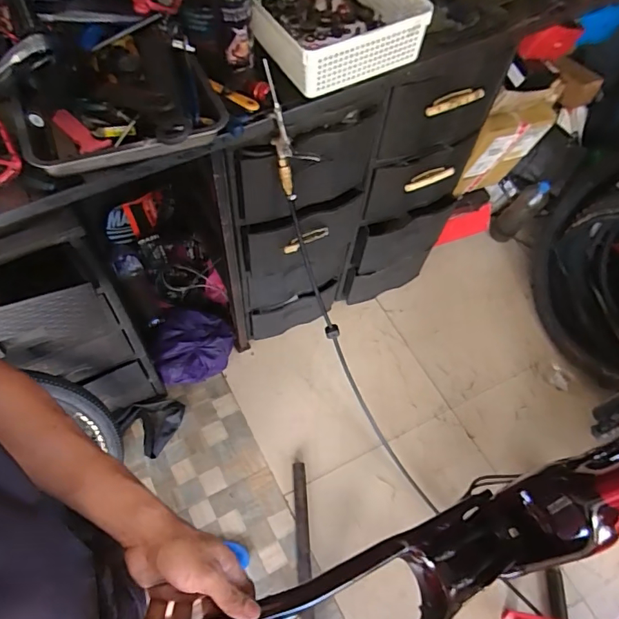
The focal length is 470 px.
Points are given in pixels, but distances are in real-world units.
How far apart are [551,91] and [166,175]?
1161mm

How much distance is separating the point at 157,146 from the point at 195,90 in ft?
0.518

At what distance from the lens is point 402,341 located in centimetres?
163.2

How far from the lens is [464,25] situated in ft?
3.215

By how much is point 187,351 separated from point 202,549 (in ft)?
3.412

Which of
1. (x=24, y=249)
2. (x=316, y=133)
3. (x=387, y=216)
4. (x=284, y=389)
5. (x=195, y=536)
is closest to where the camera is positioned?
(x=195, y=536)

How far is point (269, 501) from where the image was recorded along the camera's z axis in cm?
131.4

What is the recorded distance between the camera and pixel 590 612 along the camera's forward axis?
1.238 metres

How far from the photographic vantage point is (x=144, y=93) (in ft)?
2.184

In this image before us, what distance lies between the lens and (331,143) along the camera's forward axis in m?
0.935

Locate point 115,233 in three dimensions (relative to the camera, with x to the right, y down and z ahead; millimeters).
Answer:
(-604, -222, 1404)

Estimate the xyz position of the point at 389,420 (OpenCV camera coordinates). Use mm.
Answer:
(241, 359, 1471)

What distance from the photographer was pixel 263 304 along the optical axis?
1.358 metres

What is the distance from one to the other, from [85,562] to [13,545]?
150 millimetres

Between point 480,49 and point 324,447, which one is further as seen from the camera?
point 324,447

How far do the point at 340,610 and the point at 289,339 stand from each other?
803mm

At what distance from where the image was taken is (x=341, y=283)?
5.171 feet

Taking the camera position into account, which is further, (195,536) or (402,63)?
(402,63)

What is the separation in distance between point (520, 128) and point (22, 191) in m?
1.258

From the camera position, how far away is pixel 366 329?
1.635 metres

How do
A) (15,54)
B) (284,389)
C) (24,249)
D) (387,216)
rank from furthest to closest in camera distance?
(284,389) > (387,216) > (24,249) > (15,54)

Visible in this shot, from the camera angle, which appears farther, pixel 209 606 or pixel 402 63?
pixel 402 63

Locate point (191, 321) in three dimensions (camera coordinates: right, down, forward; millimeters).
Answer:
(-380, 46, 1440)
